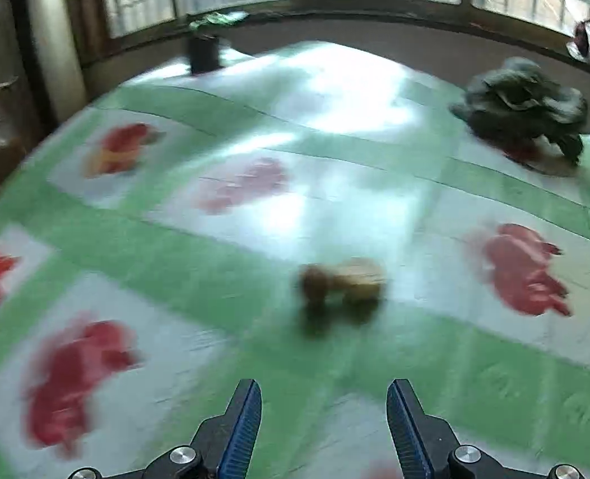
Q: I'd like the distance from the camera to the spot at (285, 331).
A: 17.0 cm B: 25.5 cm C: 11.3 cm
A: A
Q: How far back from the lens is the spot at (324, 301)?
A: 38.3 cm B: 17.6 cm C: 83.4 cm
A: B
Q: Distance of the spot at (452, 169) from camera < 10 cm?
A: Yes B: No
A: B
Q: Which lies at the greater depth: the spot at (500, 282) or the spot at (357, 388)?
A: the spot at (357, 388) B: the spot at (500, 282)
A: B
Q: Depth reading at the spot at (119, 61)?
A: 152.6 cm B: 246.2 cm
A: A
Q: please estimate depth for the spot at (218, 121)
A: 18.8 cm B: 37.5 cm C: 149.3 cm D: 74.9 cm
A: B
